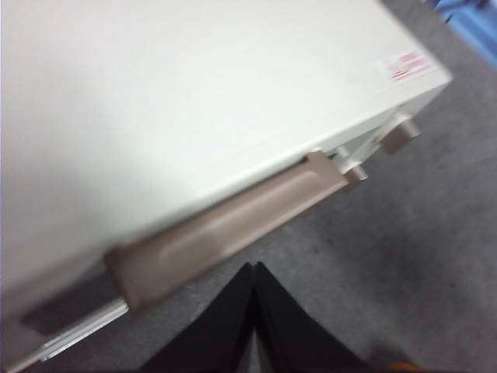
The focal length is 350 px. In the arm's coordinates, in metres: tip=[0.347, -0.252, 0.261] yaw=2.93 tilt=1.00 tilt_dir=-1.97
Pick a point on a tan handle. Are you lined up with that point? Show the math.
Tan handle: at (226, 225)
Going straight down, the gripper lands at: (241, 293)
Error right in the image ≈ -0.005 m
Error up in the image ≈ 0.037 m
Image right, in the arm's axes = (cos(yaw), sin(yaw)) = (cos(2.93), sin(2.93)) = (-0.978, 0.210)
Image up, in the arm's axes = (-sin(yaw), cos(yaw)) = (-0.210, -0.978)
Move = error right * image right + error up * image up = -0.005 * (-0.978, 0.210) + 0.037 * (-0.210, -0.978) = (-0.003, -0.037) m
New position = tip + move = (0.347, -0.252) + (-0.003, -0.037) = (0.344, -0.289) m
Distance to move = sqrt((-0.003)^2 + (-0.037)^2) = 0.037 m
Lined up (within 0.02 m)? 0.037 >= 0.02, so no
